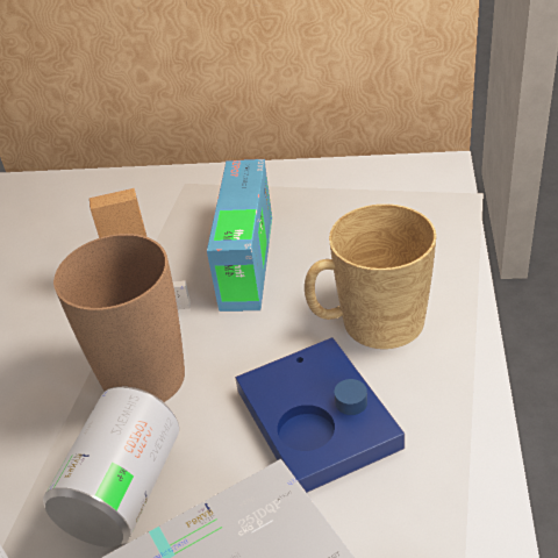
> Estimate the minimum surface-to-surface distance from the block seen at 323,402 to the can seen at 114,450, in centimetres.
7
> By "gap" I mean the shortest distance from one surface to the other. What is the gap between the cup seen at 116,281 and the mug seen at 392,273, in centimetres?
12
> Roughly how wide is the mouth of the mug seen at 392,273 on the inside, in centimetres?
9
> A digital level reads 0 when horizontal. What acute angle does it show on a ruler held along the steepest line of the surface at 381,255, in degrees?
85
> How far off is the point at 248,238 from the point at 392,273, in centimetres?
16
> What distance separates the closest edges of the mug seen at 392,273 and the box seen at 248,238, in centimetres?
6
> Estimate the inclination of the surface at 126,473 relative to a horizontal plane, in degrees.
47
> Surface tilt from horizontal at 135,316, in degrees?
89
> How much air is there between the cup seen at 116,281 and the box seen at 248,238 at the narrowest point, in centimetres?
6
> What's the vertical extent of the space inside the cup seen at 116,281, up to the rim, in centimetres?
14
